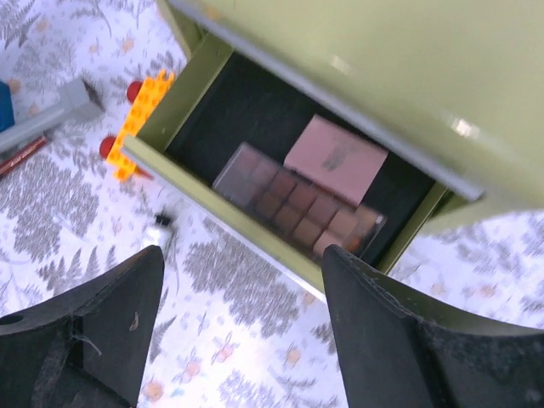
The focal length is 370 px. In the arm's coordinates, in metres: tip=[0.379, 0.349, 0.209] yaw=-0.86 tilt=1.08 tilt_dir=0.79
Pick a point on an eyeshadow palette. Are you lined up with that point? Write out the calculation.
Eyeshadow palette: pixel (311, 218)
Spot straight below the gripper: (272, 266)
Error right in the image ~ 0.032 m
Error up in the image ~ 0.040 m
Image right, in the arm's axes = (cos(yaw), sin(yaw)) = (cos(-0.86), sin(-0.86)) = (0.652, -0.758)
Image up, in the arm's axes = (-sin(yaw), cos(yaw)) = (0.758, 0.652)
Move = error right * image right + error up * image up = 0.032 * (0.652, -0.758) + 0.040 * (0.758, 0.652) = (0.051, 0.002) m
New position = tip + move = (0.379, 0.349) + (0.051, 0.002) = (0.430, 0.351) m
Distance to move = sqrt(0.051**2 + 0.002**2) = 0.051 m
Lined up (within 0.02 m)? 0.051 >= 0.02, so no
